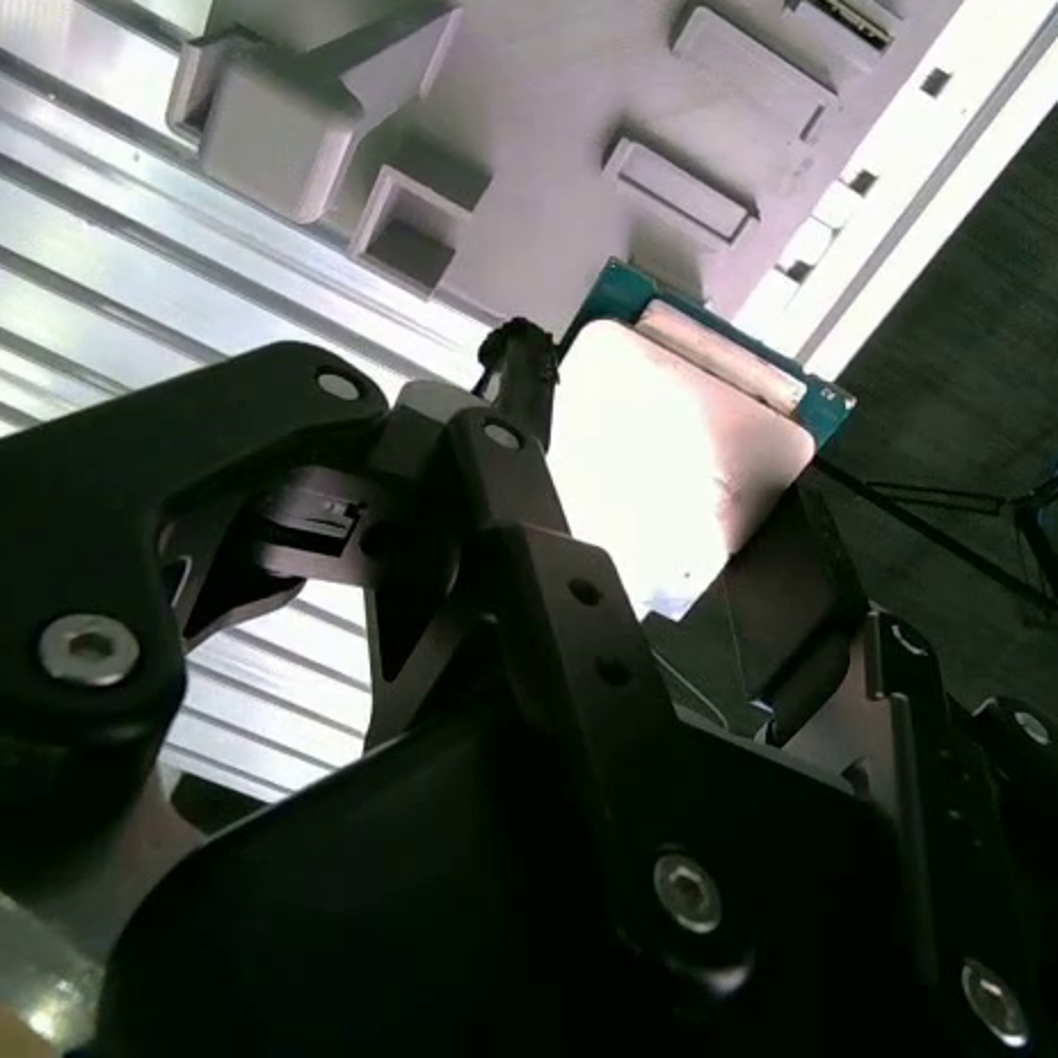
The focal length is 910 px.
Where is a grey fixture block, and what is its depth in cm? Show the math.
Pixel: (652, 179)
Edges: (609, 156), (740, 235)
Span in pixels = sqrt((740 - 609)^2 + (235 - 156)^2) = 153 px
Physical span ≈ 5.5 cm
Depth = focal length * physical span / span in pixels = 910 * 5.5 / 153 = 32.7 cm
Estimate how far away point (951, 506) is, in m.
1.22
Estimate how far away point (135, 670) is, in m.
0.06
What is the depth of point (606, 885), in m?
0.06
